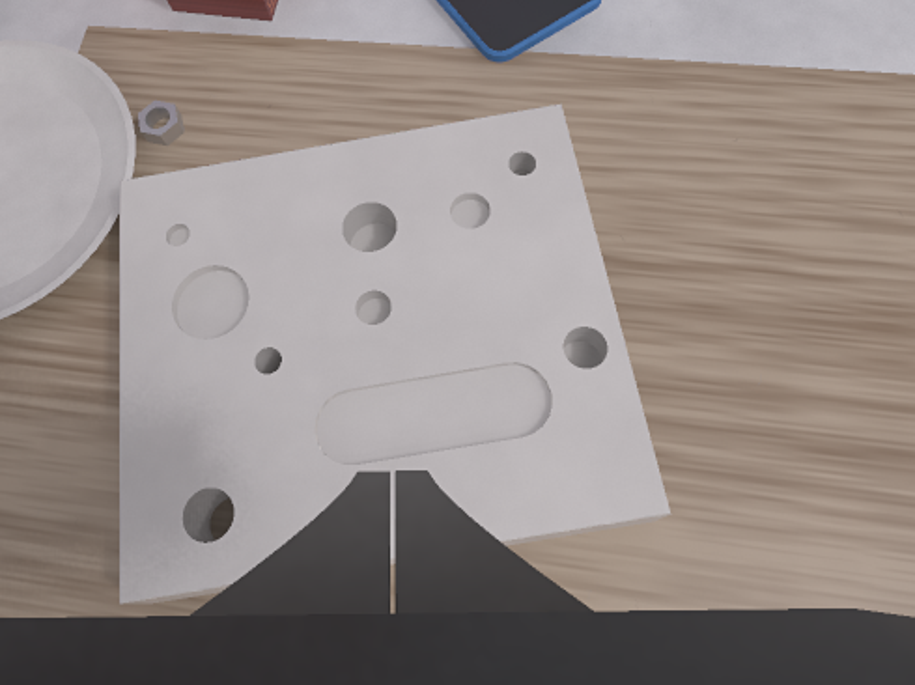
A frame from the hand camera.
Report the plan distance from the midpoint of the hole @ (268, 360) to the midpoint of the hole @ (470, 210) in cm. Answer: 10.5
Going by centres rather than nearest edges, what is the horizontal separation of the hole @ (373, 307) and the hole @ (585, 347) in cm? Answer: 8.7
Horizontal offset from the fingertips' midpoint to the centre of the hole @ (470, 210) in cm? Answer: 13.5
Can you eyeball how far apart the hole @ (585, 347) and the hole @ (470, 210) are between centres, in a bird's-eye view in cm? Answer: 7.6
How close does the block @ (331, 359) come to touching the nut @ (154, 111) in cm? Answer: 3.6
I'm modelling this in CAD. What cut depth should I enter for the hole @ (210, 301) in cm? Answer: 0.6
